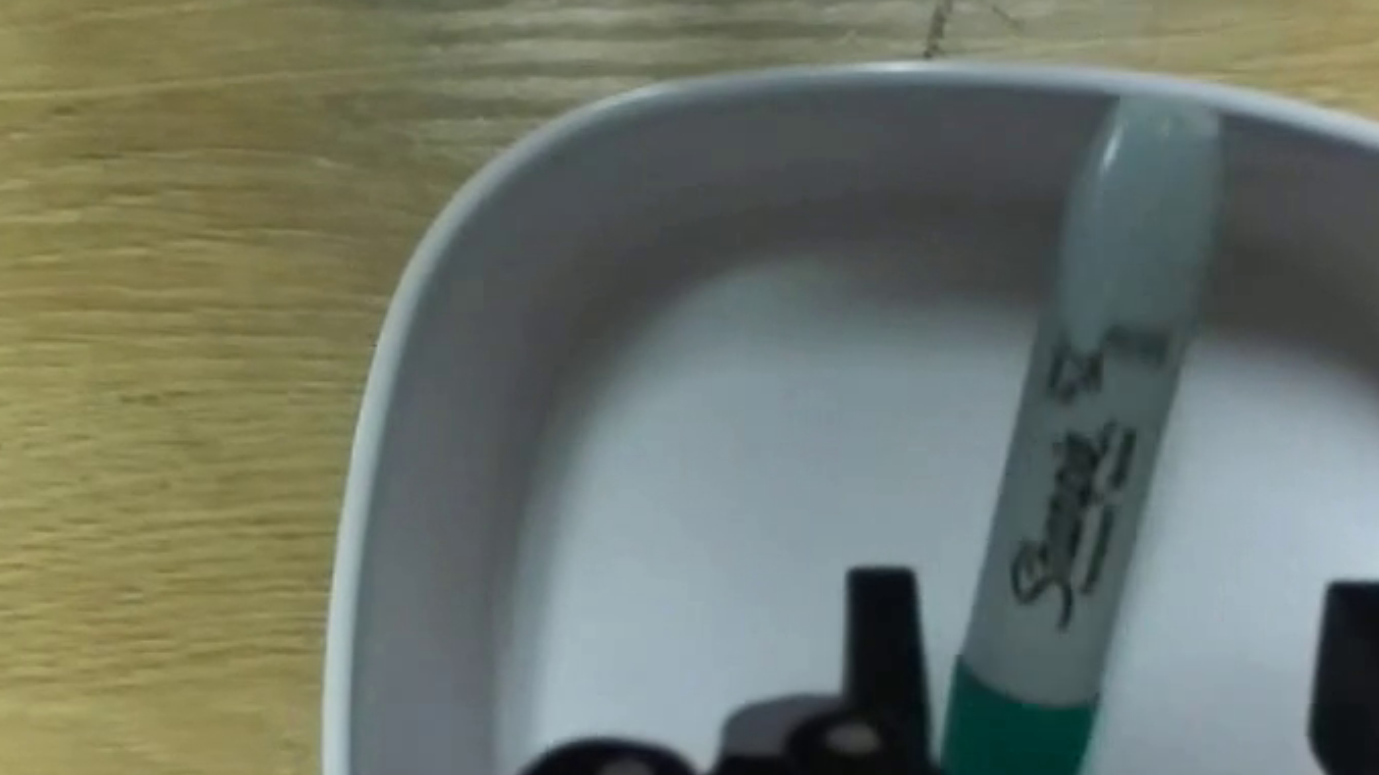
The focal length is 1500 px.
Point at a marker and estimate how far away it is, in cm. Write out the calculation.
Location: (1141, 211)
Edges: (1009, 450), (1148, 483)
Size in the image = sqrt((1148 - 1009)^2 + (483 - 450)^2) = 143 px
True size ≈ 2.0 cm
Distance = focal length * true size / size in the image = 1500 * 2.0 / 143 = 21.0 cm
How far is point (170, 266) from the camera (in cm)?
26.3
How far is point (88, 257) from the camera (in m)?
0.263
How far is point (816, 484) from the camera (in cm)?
26.1
